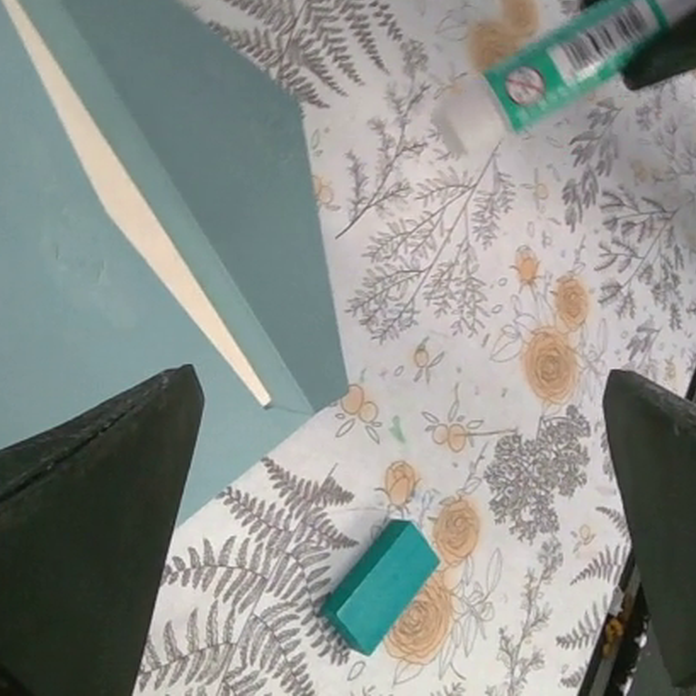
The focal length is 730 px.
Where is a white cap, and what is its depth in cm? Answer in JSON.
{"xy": [470, 125], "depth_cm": 19.4}
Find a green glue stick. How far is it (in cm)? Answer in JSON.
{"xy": [560, 67], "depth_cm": 19.0}
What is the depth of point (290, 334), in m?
0.303
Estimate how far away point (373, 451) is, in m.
0.320
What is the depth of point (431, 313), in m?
0.352
